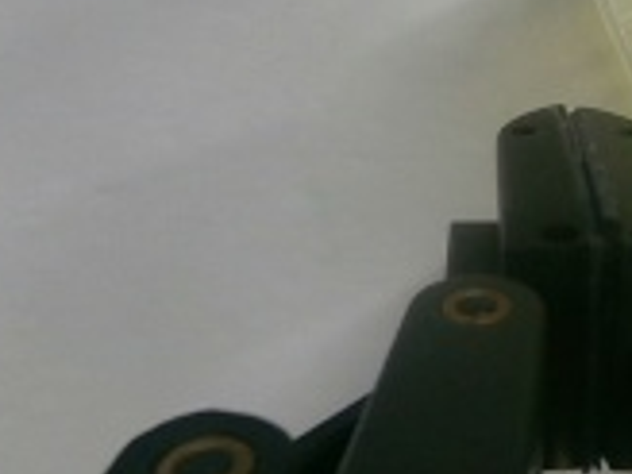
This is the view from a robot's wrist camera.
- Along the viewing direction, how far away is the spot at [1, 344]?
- around 12.8 centimeters
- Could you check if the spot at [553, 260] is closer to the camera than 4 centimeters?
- no
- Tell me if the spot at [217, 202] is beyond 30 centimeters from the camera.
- no
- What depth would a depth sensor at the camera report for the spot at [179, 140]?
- around 13.1 centimeters
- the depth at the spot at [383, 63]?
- around 13.2 centimeters
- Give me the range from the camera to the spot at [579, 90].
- around 13.0 centimeters
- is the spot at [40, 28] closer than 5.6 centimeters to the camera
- no
